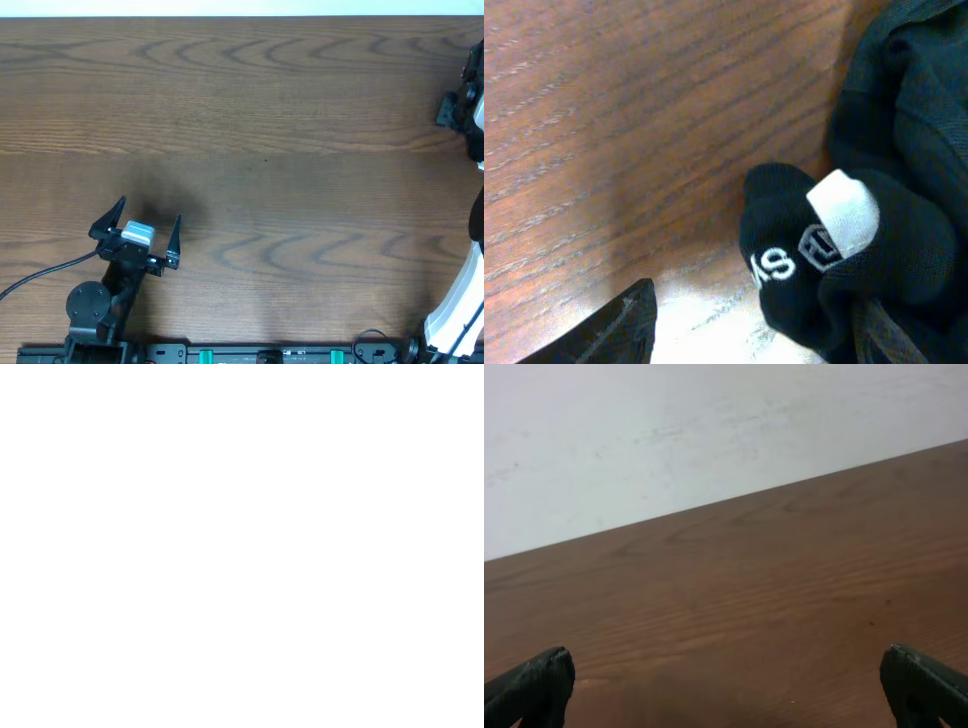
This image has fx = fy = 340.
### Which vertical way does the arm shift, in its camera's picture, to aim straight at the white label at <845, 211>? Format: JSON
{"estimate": "up"}

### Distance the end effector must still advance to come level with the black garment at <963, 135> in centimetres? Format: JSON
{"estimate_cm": 1.7}

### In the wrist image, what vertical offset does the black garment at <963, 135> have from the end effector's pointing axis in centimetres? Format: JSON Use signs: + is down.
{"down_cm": -4.5}

